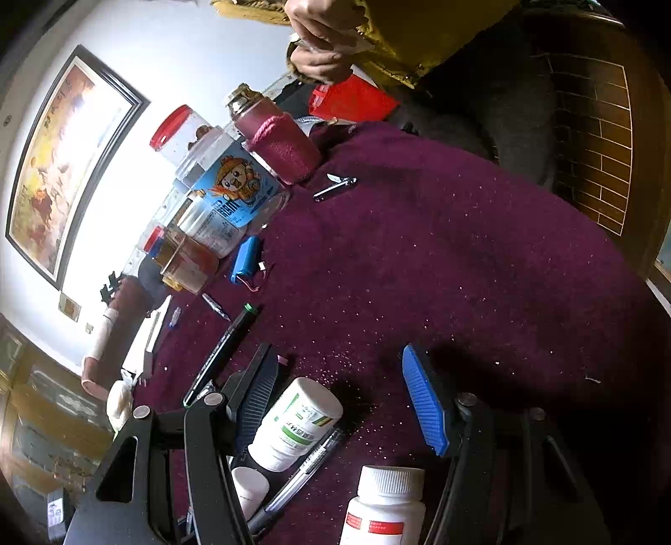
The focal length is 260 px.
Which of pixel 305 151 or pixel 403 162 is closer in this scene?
pixel 403 162

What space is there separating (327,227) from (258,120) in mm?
201

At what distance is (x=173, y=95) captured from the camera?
3.287ft

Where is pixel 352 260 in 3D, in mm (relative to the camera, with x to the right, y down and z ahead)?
(12, -19, 206)

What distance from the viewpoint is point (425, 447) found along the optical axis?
0.100m

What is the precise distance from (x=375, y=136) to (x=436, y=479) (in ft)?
1.084

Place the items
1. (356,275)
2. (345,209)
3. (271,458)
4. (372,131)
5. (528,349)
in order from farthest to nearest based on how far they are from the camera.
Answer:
(372,131) → (345,209) → (356,275) → (271,458) → (528,349)

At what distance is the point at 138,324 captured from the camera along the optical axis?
1.367m

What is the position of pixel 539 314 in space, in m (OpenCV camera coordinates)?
(0.097, 0.015, 0.095)

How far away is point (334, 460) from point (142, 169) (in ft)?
6.173

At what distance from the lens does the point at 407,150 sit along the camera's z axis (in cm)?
22.2

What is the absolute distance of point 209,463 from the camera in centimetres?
4.7

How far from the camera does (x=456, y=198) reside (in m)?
0.160

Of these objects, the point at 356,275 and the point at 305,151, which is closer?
the point at 356,275

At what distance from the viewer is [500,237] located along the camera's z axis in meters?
0.127

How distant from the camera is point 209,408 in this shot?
0.068 metres

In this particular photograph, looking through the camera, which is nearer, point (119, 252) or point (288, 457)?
point (288, 457)

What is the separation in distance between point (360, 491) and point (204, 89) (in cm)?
176.8

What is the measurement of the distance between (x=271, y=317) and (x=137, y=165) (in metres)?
1.761

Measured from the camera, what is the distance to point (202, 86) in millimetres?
1038

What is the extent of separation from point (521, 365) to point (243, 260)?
11.99 inches

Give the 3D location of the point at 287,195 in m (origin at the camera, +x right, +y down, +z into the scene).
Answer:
(-0.072, -0.128, 0.357)

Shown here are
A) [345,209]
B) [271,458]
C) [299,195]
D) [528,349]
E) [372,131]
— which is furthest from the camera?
[299,195]
